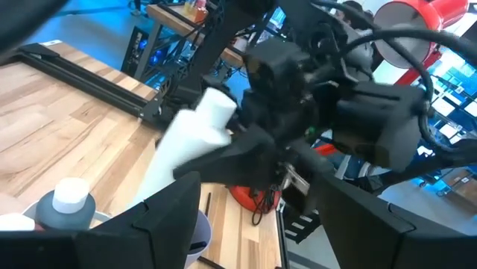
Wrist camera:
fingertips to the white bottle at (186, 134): 95 mm
